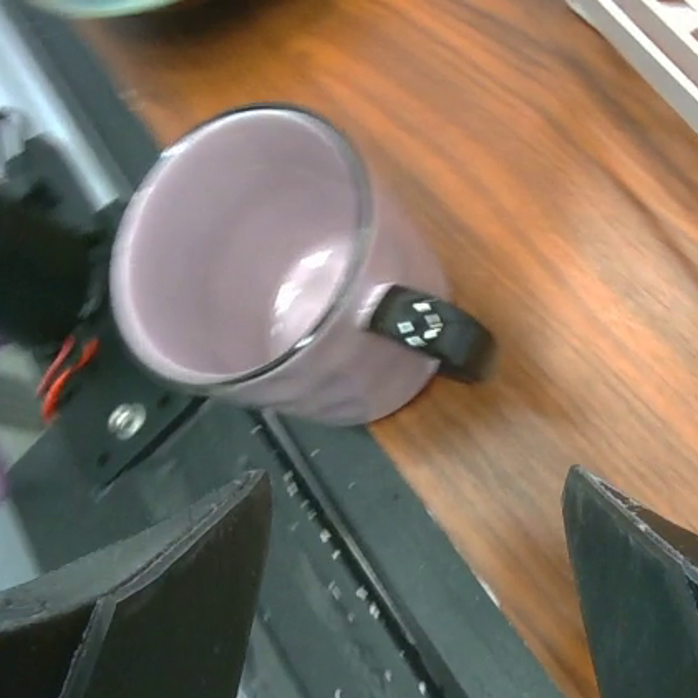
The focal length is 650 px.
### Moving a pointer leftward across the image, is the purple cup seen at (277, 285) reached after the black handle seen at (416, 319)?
yes

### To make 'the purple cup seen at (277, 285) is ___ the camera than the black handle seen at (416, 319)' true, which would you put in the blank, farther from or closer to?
farther from

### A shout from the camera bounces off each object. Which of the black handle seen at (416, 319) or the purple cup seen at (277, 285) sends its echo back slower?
the purple cup

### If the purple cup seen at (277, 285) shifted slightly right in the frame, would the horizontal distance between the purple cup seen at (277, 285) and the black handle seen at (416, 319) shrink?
yes

